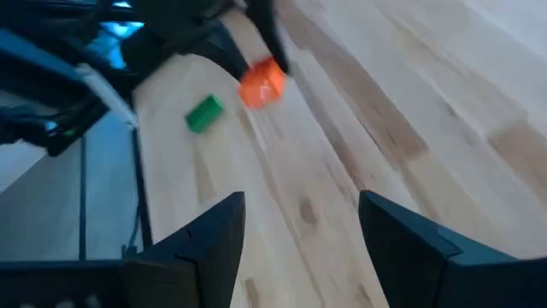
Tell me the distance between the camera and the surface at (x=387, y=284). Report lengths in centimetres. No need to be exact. 8
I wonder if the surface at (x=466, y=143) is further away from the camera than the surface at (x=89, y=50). no
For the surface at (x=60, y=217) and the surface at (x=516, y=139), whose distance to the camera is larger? surface at (x=60, y=217)
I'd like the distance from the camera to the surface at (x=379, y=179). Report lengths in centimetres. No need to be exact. 31
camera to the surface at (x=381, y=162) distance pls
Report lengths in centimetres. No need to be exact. 31
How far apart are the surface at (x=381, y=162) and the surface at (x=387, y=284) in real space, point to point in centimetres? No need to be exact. 24
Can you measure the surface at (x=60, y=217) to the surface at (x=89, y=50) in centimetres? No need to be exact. 228
